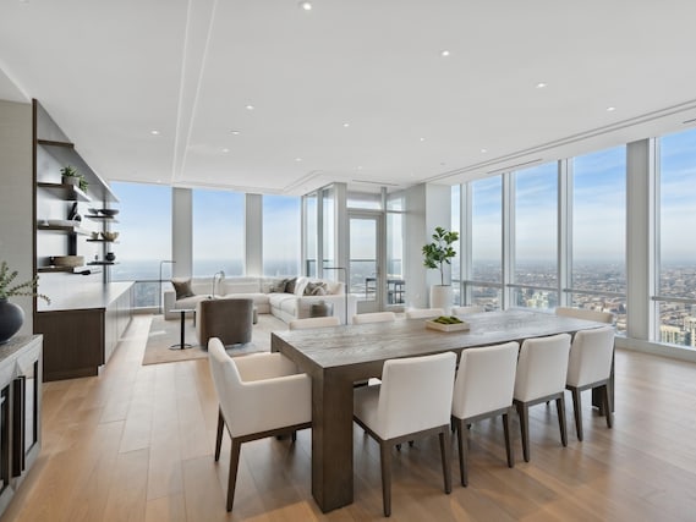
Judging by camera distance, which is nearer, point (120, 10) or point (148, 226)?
point (120, 10)

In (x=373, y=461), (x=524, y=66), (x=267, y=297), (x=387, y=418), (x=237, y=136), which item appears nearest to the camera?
(x=387, y=418)

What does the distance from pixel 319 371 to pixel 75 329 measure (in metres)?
3.30

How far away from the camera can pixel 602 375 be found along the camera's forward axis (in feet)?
9.06

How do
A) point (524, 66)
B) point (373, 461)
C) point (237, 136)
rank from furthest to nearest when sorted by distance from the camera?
point (237, 136) → point (524, 66) → point (373, 461)

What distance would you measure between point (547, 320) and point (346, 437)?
231 centimetres

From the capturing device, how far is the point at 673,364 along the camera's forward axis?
14.0ft

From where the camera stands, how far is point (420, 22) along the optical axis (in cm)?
252

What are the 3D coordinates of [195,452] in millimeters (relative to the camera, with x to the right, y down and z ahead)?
(-1011, 1278, 2499)

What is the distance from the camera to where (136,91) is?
3.64 meters

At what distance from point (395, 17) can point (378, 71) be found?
0.76 meters

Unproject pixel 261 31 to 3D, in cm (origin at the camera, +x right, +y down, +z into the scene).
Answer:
(-61, -164, 267)

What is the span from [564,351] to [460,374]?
0.87 metres

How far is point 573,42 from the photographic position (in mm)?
2695

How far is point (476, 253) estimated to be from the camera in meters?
7.97

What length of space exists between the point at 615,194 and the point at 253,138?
5352 mm

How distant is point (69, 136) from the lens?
4918mm

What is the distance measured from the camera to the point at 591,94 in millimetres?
3565

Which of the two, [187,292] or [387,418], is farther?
[187,292]

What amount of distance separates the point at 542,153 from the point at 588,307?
101 inches

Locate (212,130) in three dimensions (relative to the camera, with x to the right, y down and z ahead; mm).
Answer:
(-1722, -1669, 4788)

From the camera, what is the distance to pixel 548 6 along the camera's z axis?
2322mm

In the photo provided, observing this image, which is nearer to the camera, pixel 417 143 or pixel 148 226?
pixel 417 143
